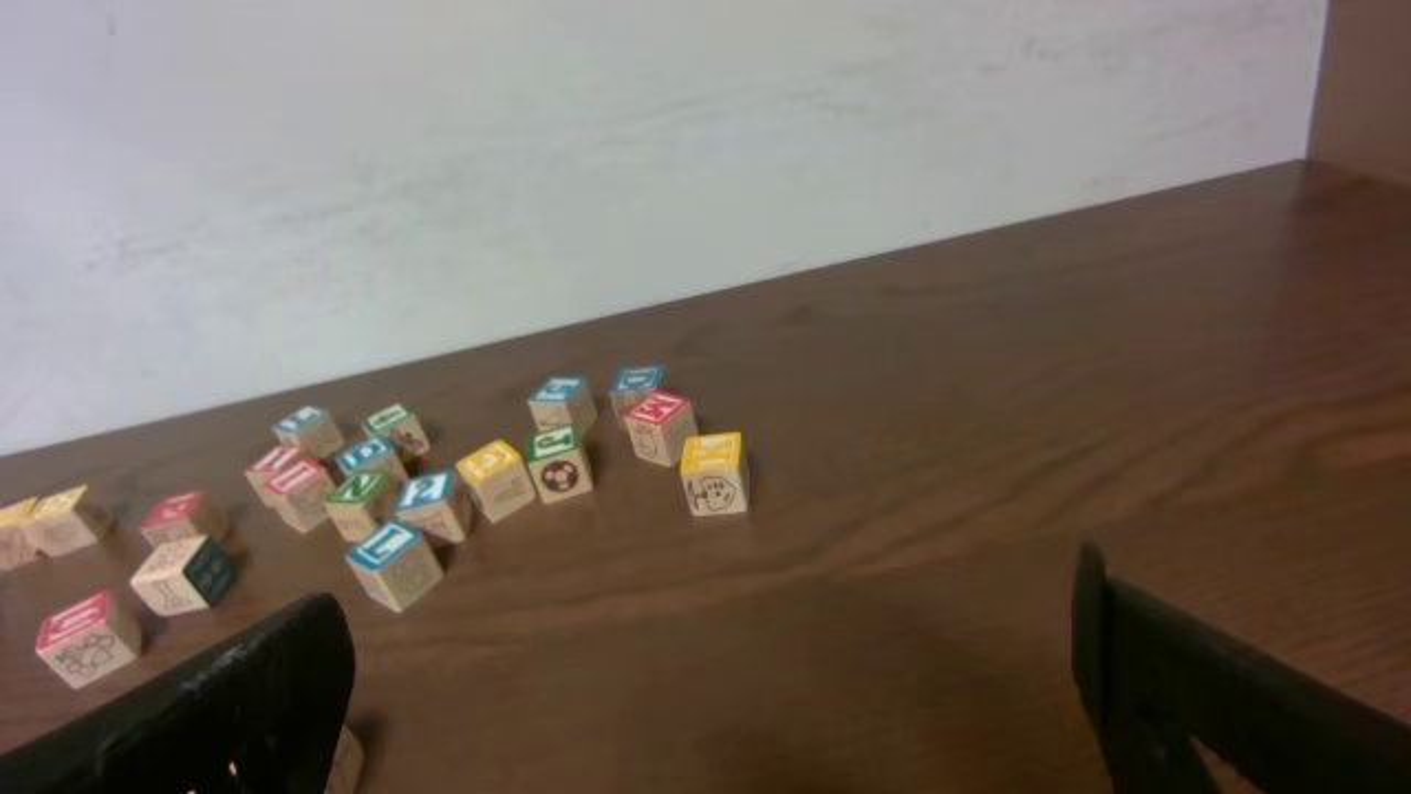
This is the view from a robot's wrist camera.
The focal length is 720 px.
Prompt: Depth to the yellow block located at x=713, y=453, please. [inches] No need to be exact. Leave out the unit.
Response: 14

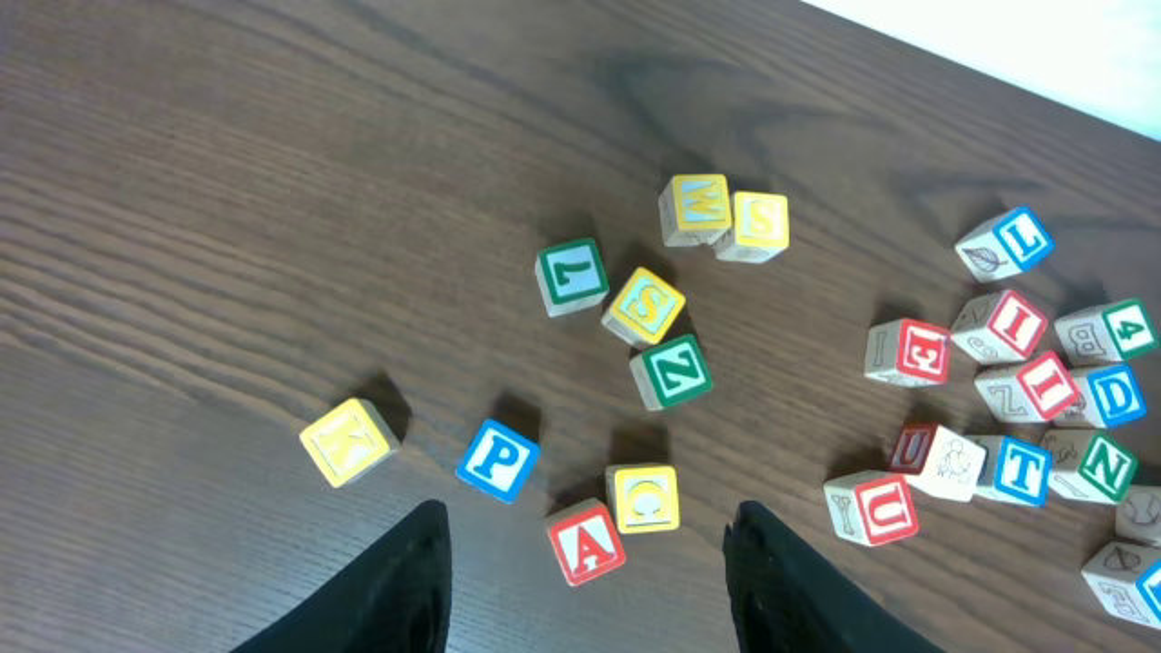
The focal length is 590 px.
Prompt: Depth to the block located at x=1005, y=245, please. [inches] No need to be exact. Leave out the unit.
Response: 13

